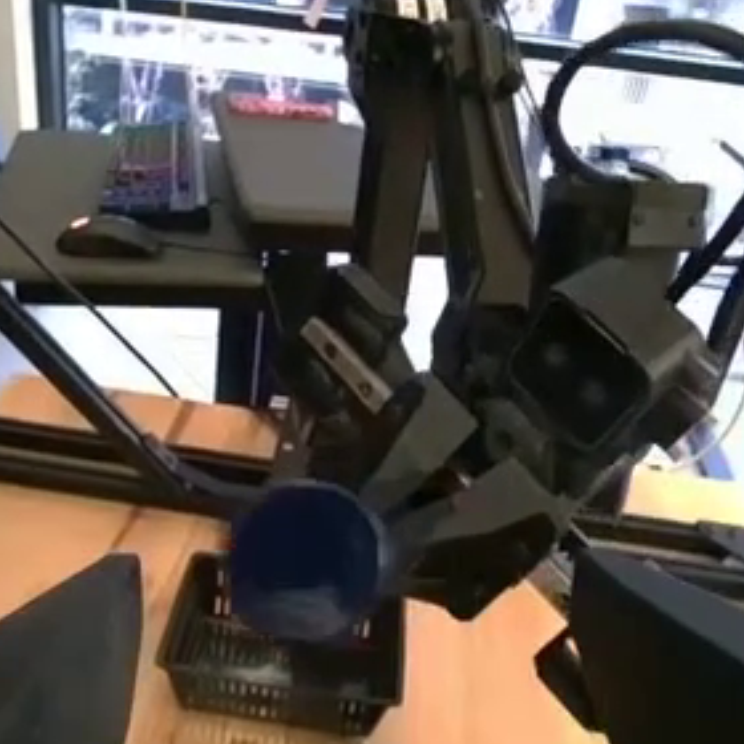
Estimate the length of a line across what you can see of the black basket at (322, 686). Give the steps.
True size ≈ 15.7 cm
Edge pixels: (168, 623), (403, 680)
Apparent size = sqrt((403 - 168)^2 + (680 - 623)^2) = 242 px
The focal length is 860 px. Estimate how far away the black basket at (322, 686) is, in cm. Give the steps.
Distance from the camera = focal length * true size / apparent size = 860 * 15.7 / 242 = 55.8 cm
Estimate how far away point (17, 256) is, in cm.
99.0
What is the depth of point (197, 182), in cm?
119.2
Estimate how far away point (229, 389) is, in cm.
109.8
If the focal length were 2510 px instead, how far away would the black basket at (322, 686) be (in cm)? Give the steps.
Distance from the camera = focal length * true size / apparent size = 2510 * 15.7 / 242 = 162.8 cm
